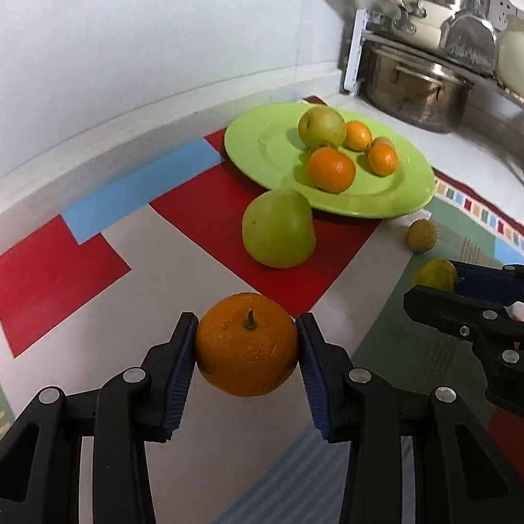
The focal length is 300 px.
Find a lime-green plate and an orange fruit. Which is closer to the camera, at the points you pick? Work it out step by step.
Lime-green plate: at (264, 145), depth ≈ 28.8 cm
Orange fruit: at (245, 344), depth ≈ 9.5 cm
Depths: 9.5 < 28.8
Closer: orange fruit
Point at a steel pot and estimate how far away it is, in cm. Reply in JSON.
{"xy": [419, 91], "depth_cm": 35.1}
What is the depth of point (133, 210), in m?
0.226
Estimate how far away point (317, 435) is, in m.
0.122
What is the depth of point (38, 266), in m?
0.177
